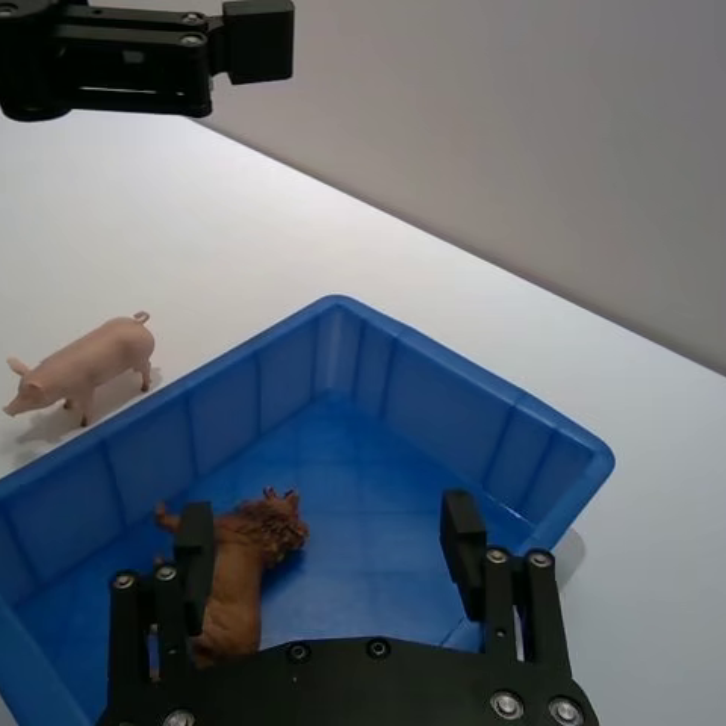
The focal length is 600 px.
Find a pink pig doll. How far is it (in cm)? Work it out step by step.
Pixel: (83, 368)
Edges: (3, 409), (153, 351)
Span in the image = sqrt((153 - 3)^2 + (409 - 351)^2) = 161 px
Real span ≈ 8.9 cm
Depth = focal length * real span / span in the image = 600 * 8.9 / 161 = 33.2 cm
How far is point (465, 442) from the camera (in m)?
0.328
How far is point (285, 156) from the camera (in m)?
0.665
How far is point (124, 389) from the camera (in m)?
0.386
